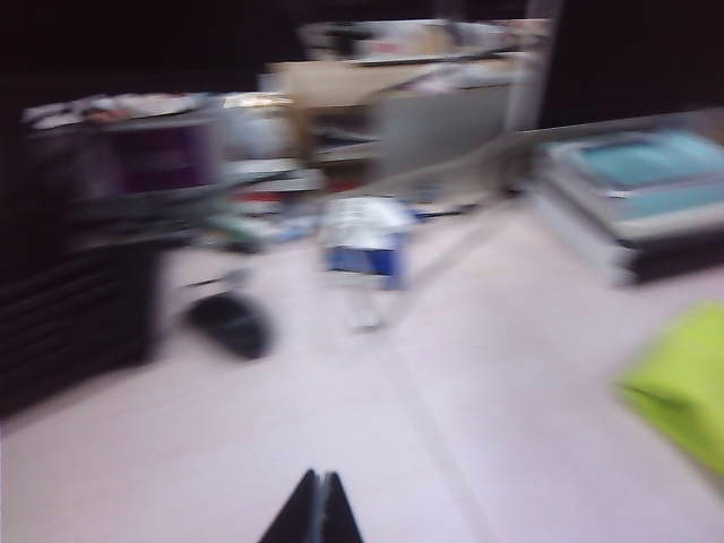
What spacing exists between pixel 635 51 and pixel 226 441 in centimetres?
57.4

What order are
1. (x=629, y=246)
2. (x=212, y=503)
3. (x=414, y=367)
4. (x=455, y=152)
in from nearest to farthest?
(x=212, y=503)
(x=414, y=367)
(x=629, y=246)
(x=455, y=152)

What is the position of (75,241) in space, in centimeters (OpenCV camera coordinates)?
(-35.0, -3.7, 61.0)

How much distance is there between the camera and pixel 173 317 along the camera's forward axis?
579 millimetres

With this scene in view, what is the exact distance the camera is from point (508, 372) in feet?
1.771

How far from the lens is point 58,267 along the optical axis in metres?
0.548

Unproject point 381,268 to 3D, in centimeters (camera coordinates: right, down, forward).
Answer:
(1.2, -0.5, 63.4)

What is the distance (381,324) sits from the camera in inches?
23.14

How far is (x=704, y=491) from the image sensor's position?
443mm

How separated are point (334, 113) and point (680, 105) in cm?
44.5

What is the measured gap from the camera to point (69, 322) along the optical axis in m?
0.503

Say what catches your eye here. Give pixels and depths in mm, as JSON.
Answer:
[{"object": "rag", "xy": [684, 390], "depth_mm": 475}]

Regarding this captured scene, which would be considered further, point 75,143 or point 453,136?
point 453,136

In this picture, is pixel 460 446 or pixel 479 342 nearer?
pixel 460 446

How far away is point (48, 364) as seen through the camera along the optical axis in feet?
1.535

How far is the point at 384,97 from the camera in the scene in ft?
2.399

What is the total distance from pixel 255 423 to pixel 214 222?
0.315m

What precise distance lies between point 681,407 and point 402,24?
646 mm
